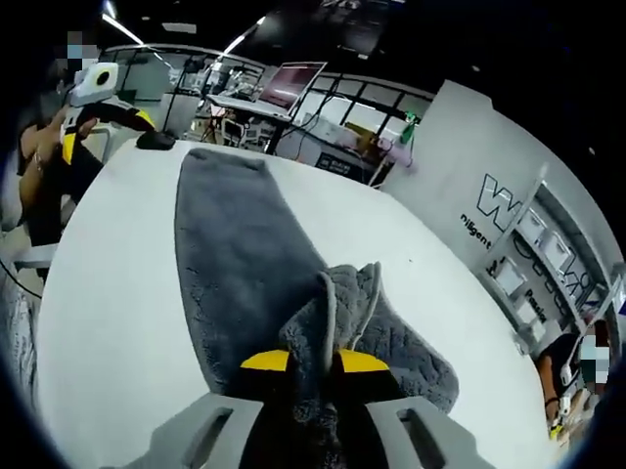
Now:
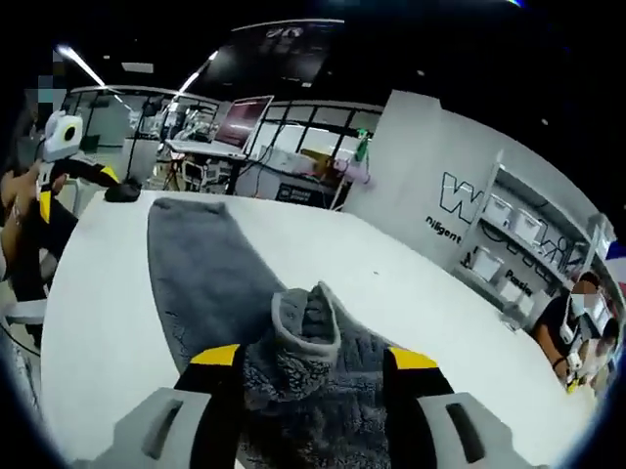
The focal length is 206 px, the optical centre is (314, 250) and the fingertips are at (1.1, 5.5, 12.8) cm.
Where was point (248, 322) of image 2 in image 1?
[280, 293]
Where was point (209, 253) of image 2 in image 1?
[244, 209]
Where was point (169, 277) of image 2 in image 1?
[196, 229]
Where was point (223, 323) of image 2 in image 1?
[248, 287]
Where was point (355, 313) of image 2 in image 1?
[392, 300]
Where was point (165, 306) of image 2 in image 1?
[187, 261]
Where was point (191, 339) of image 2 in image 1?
[210, 302]
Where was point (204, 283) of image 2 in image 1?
[233, 239]
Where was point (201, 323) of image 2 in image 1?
[224, 283]
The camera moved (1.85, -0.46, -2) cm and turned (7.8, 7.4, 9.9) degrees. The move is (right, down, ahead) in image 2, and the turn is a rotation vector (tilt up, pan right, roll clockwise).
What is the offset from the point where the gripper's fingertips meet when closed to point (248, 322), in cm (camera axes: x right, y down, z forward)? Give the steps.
In image 1: (280, 293)
Lens distortion: too large to triangulate
Depth by eye ~ 18.3 cm
Right of the camera ~ -6.3 cm
Down from the camera ~ 7.0 cm
Offset = (right, down, depth) - fingertips = (-6.3, 7.0, 18.3) - (1.1, 5.5, 12.8) = (-7.4, 1.5, 5.5) cm
Between the fingers? no
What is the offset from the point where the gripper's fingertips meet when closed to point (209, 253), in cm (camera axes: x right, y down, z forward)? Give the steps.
In image 1: (244, 209)
Lens distortion: small
Without the rotation = (244, 209) rotated by (-7.8, -7.4, -9.9) degrees = (210, 251)
Shift in y = 251 - 253 = -2 px, too small to triangulate
Depth by eye ~ 25.7 cm
Right of the camera ~ -14.4 cm
Down from the camera ~ 0.4 cm
Offset = (right, down, depth) - fingertips = (-14.4, 0.4, 25.7) - (1.1, 5.5, 12.8) = (-15.5, -5.1, 12.9) cm
Between the fingers? no
